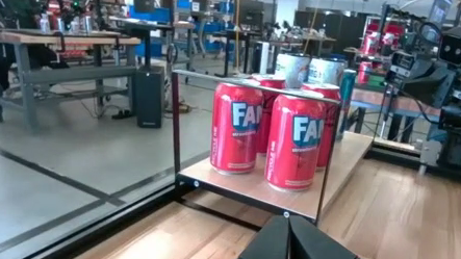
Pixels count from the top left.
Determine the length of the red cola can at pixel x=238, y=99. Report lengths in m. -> I'd guess 0.117 meters.
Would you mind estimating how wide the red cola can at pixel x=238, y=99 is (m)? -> About 0.061 meters.
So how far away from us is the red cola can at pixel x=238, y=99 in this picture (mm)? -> 423 millimeters from the camera.
